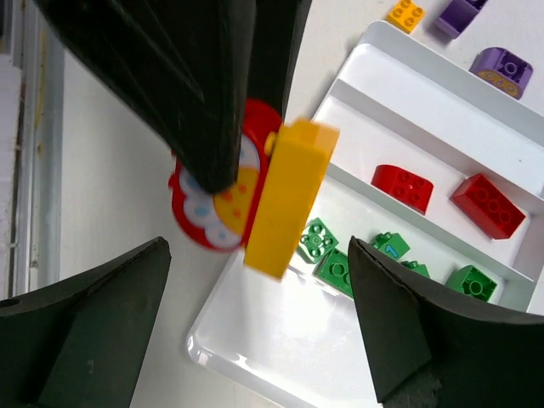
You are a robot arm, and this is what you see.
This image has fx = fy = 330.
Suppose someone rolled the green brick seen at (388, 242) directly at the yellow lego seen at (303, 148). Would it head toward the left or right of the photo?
left
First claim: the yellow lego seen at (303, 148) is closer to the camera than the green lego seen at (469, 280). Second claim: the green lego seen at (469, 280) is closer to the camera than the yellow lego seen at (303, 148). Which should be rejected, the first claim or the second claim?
the second claim
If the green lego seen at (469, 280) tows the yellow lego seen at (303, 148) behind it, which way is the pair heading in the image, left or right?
right
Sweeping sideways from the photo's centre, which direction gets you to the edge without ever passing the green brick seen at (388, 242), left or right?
left
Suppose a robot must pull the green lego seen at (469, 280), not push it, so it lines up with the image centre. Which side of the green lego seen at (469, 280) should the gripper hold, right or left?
left
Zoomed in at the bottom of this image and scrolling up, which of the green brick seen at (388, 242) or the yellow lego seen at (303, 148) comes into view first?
the green brick
